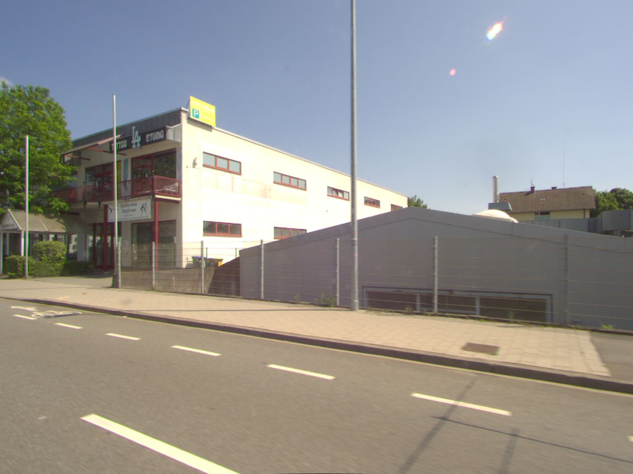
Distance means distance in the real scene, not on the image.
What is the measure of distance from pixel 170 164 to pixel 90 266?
8.61m

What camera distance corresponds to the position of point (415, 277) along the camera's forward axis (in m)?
13.8

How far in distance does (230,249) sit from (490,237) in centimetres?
1661

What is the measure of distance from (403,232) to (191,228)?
1321 centimetres

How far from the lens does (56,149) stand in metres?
23.6

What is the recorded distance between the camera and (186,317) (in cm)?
872

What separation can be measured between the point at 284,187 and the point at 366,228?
1600 centimetres

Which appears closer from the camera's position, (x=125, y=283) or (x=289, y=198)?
(x=125, y=283)

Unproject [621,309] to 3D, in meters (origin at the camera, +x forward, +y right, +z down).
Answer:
(10.71, 8.51, 1.96)

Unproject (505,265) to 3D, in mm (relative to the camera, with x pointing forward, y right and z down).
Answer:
(12312, 6018, 879)

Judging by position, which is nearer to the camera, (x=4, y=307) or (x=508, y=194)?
(x=4, y=307)

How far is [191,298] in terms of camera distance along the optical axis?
38.2 ft

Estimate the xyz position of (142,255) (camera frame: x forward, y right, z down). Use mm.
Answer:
(14358, -6390, 665)

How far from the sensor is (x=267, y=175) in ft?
92.6

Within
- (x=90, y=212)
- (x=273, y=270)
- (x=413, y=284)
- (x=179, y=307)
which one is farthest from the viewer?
(x=90, y=212)

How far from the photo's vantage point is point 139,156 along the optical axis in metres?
24.3

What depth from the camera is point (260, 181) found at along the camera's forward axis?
27525 mm

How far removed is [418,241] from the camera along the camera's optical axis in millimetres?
13833

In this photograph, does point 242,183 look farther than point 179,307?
Yes

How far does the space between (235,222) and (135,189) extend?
6228mm

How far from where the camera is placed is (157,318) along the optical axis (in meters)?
8.95

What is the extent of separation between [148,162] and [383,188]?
28168mm

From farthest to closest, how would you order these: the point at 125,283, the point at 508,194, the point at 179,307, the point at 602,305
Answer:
the point at 508,194, the point at 125,283, the point at 602,305, the point at 179,307
